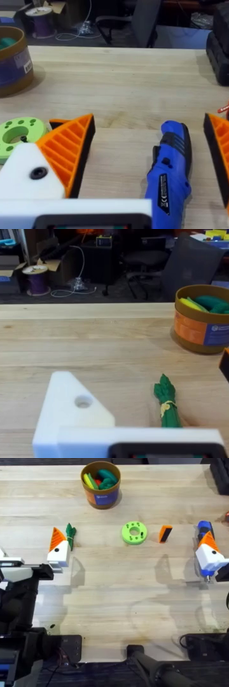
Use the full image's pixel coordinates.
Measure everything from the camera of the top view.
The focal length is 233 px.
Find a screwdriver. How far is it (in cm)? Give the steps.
Position in the image: (169, 168)
Edge pixels: (148, 173), (188, 177)
Apparent size = √((188 - 148)² + (177 - 173)²) = 40 px
Physical size ≈ 5.0 cm
Distance = focal length · physical size / apparent size = 233 · 5.0 / 40 = 29.1 cm
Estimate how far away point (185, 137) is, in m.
0.34
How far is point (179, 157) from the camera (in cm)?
30.8
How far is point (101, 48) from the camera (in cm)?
63.8
